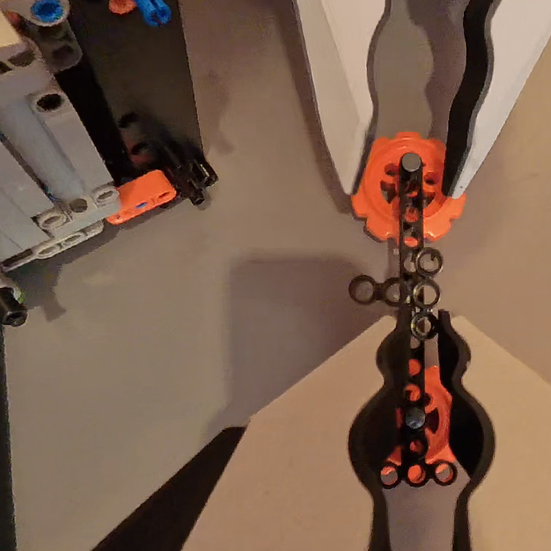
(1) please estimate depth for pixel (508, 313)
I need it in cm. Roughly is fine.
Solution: 19 cm from the camera.
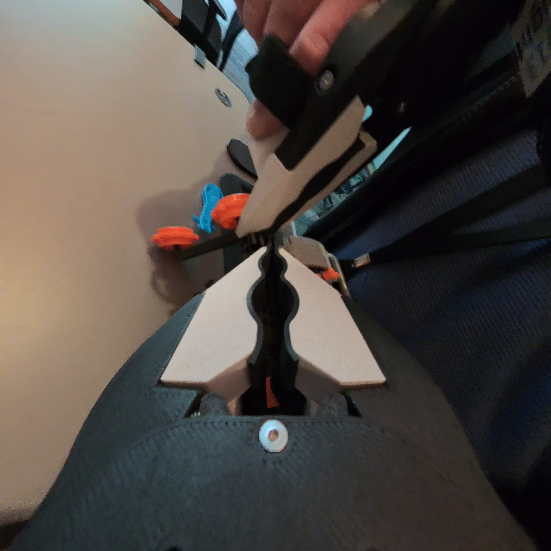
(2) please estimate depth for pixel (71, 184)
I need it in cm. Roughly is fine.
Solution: 19 cm from the camera.
